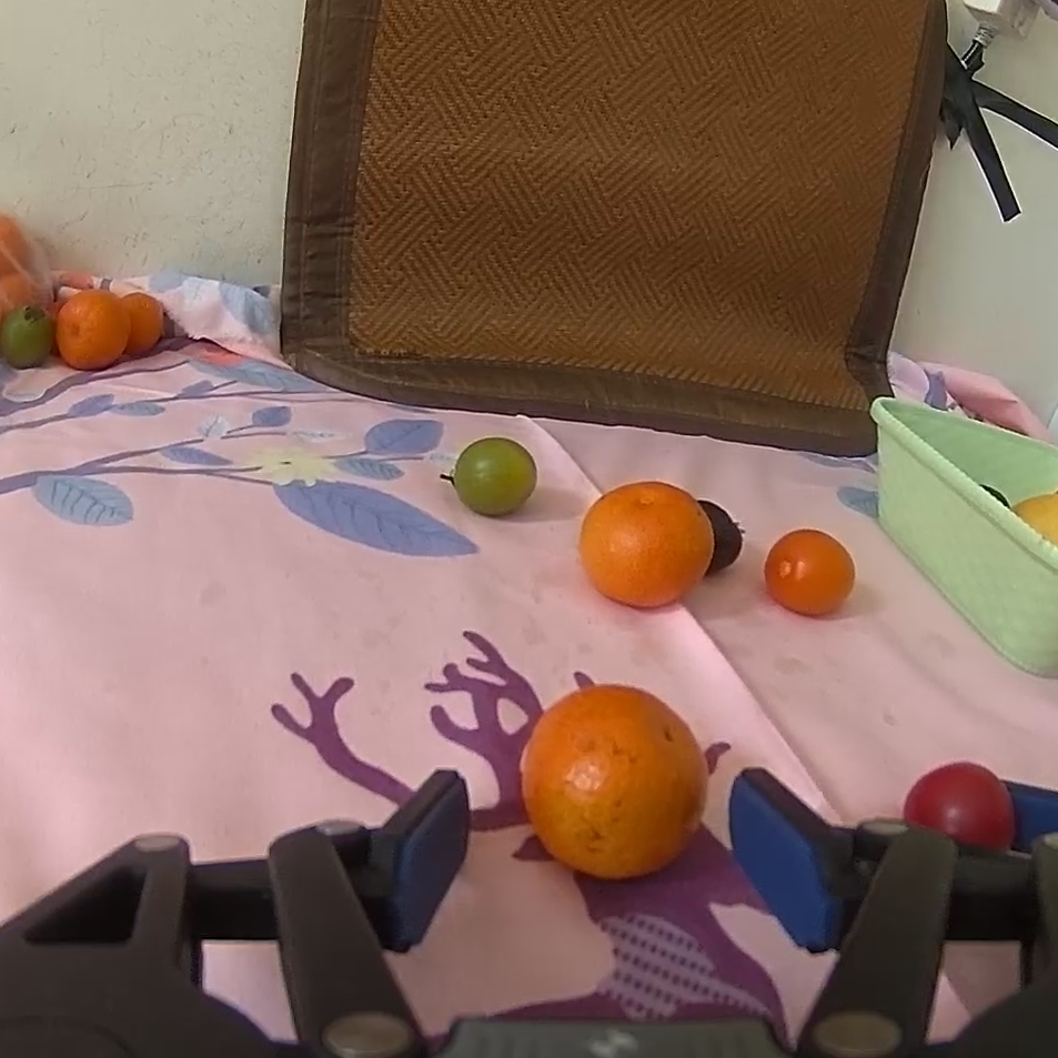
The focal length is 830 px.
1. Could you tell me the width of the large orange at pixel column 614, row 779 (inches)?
1.4 in.
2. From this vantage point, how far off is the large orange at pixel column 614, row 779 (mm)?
142 mm.
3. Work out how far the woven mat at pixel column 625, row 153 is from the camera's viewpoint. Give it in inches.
15.8 in.
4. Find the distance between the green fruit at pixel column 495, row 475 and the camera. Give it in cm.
26.7 cm.
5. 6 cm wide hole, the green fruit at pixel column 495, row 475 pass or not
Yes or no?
Yes.
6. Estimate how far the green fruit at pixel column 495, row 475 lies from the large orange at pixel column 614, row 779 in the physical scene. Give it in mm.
149 mm.
